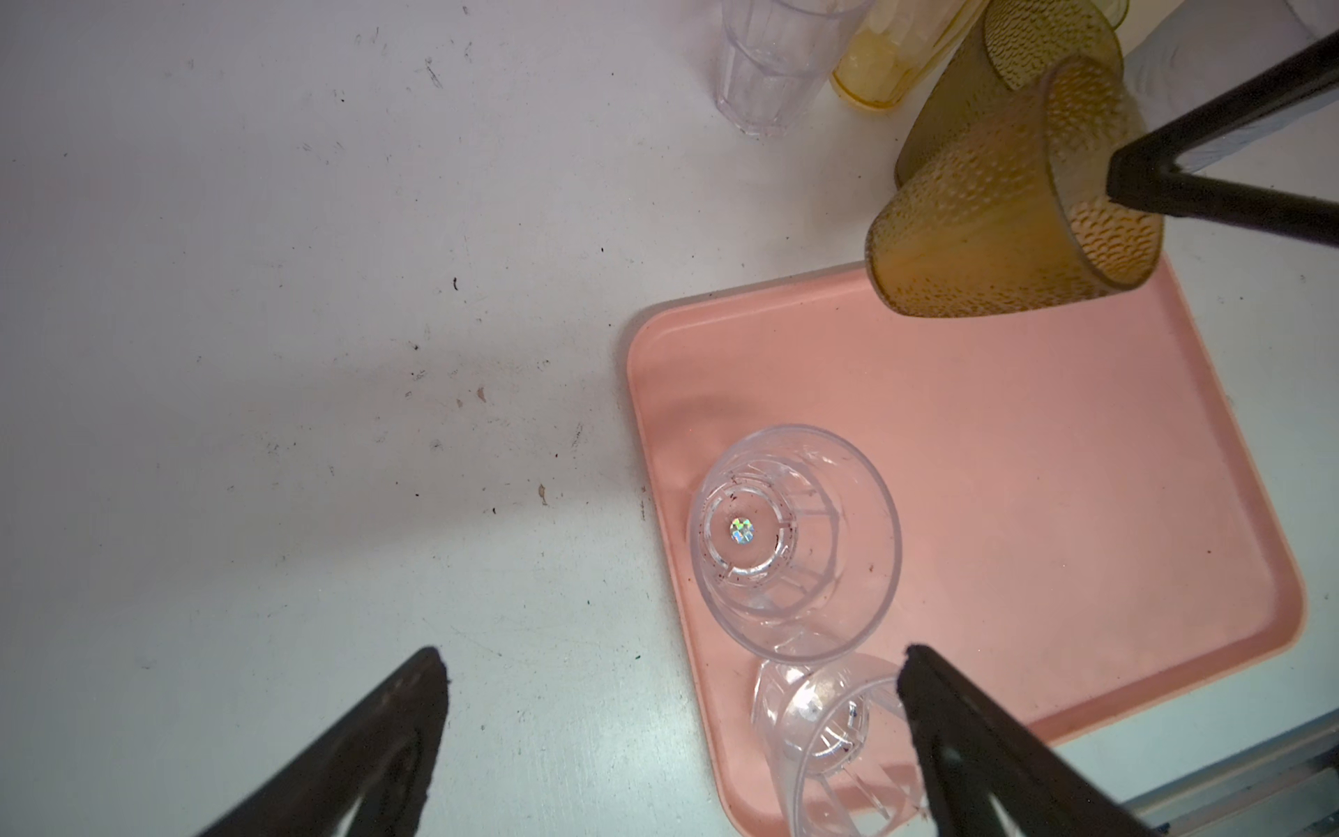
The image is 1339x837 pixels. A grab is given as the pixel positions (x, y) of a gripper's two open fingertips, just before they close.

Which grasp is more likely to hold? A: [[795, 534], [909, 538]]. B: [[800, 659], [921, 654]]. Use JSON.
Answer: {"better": "A", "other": "finger_hits_object"}

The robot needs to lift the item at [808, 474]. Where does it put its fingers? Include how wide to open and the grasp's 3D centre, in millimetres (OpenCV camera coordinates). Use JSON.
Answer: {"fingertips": [[694, 638], [734, 418]], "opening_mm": 90, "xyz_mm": [19, 46, 205]}

